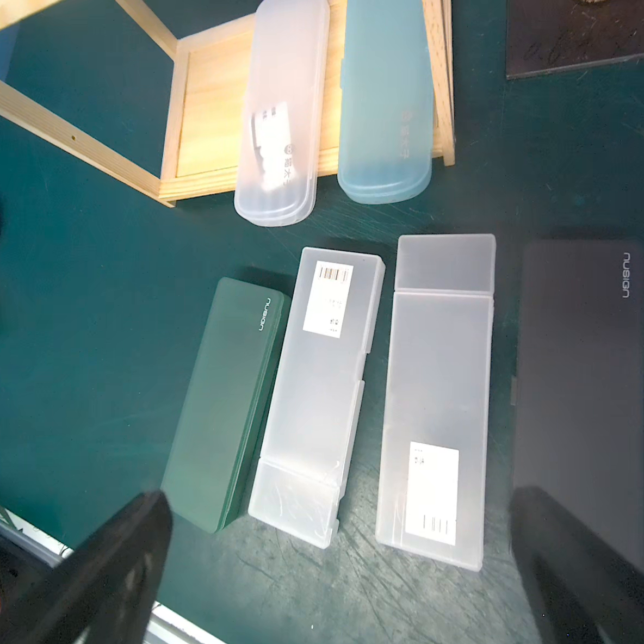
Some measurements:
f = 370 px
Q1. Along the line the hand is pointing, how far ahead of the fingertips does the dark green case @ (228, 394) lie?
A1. 197 mm

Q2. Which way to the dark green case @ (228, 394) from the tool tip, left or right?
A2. left

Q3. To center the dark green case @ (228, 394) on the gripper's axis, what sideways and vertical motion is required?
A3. 92 mm to the left, then 116 mm down

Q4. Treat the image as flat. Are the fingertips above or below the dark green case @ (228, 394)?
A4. below

